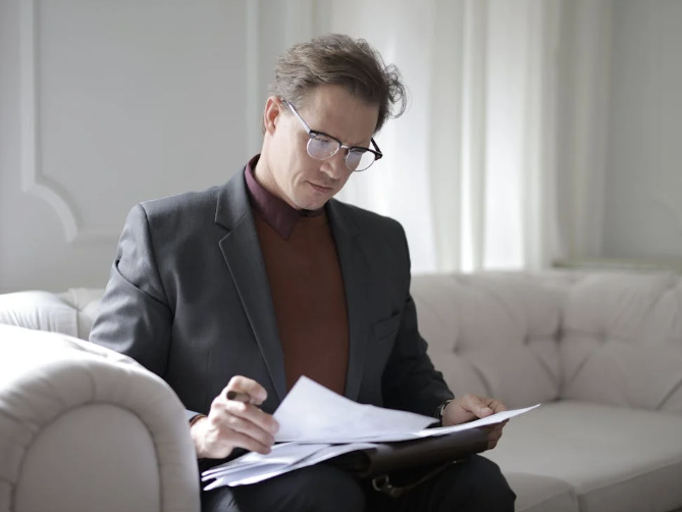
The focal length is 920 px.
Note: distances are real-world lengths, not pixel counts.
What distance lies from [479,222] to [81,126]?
1.41 metres

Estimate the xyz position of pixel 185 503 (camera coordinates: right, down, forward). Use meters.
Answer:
(-0.21, 0.33, 1.22)

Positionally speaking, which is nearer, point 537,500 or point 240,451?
point 240,451

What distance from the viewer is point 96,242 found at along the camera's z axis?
220 centimetres

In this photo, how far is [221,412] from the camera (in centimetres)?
120

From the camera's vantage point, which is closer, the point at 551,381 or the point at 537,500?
the point at 537,500

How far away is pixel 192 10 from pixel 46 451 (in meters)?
1.52

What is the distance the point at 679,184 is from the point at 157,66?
79.0 inches

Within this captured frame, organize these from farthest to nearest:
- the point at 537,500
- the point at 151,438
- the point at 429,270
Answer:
the point at 429,270, the point at 537,500, the point at 151,438

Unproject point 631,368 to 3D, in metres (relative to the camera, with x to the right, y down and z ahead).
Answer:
(0.81, 0.31, 2.58)

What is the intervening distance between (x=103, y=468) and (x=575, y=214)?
2583 millimetres

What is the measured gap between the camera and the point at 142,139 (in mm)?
2268

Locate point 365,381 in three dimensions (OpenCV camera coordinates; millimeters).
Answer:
(43, 221, 1623)

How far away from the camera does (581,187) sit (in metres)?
3.40

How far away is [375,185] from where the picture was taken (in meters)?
2.83

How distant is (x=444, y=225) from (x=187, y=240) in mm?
1545

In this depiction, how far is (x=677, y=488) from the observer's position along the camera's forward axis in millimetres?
2095

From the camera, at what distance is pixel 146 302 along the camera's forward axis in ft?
4.76

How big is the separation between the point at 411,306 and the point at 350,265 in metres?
0.20

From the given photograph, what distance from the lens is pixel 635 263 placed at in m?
3.18

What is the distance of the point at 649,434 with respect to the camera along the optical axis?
226 cm

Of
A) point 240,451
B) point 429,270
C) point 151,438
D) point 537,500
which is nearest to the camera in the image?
point 151,438
